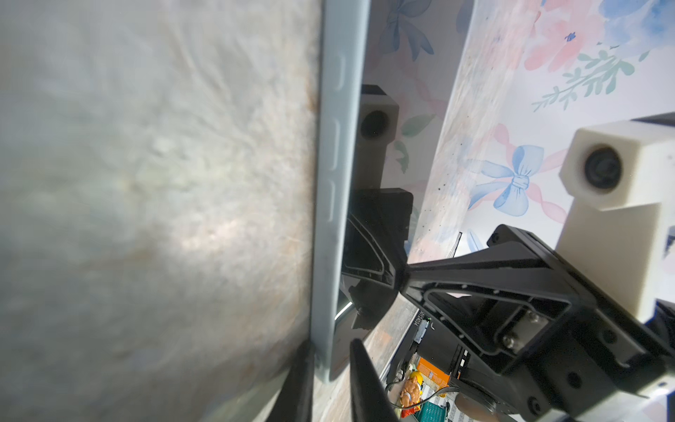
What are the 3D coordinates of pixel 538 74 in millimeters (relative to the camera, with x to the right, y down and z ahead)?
(389, -250, 442)

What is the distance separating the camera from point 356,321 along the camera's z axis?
4.58 inches

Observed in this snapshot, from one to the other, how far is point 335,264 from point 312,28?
0.057m

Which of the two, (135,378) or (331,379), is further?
(331,379)

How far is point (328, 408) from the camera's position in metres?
0.152

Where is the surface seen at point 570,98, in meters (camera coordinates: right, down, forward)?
(0.432, -0.200, 0.427)

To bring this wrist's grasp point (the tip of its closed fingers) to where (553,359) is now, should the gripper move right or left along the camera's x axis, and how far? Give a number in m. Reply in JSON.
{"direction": "right", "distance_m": 0.124}

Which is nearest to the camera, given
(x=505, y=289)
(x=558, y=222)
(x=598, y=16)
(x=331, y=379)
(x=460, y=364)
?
(x=331, y=379)

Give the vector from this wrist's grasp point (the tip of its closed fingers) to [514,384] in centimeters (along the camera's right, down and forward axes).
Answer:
(10.6, 3.9, 4.1)

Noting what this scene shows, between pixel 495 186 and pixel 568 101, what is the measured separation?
18.0 cm

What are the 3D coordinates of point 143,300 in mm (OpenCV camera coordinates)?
(-32, 13, 40)

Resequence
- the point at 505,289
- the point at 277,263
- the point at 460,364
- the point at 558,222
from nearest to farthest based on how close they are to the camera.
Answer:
the point at 277,263, the point at 505,289, the point at 460,364, the point at 558,222

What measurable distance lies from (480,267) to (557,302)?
0.116 ft

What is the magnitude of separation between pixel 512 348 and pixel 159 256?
176mm

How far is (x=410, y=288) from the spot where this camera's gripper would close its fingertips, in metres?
0.066

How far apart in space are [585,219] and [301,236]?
0.544 ft

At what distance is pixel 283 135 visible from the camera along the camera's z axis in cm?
5.2

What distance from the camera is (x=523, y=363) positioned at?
13.4cm

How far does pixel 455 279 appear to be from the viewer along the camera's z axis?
0.428 ft

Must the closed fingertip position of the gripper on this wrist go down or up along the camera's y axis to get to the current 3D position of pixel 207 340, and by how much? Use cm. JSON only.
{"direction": "up", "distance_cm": 2.4}

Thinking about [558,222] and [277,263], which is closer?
[277,263]

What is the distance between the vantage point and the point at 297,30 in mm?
46

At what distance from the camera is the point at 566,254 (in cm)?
14.9

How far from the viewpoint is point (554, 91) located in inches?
17.15

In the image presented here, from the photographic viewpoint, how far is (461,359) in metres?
0.345

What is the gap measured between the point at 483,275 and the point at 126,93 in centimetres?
15.7

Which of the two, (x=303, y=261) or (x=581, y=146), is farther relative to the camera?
(x=581, y=146)
